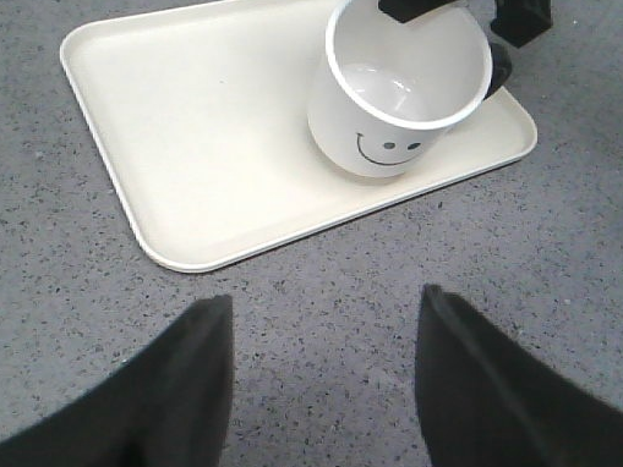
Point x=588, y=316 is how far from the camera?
approx. 0.38 meters

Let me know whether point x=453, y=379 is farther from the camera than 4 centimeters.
yes

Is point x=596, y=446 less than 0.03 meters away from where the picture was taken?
no

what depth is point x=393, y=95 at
approx. 0.39 meters

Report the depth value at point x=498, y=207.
approx. 0.42 meters

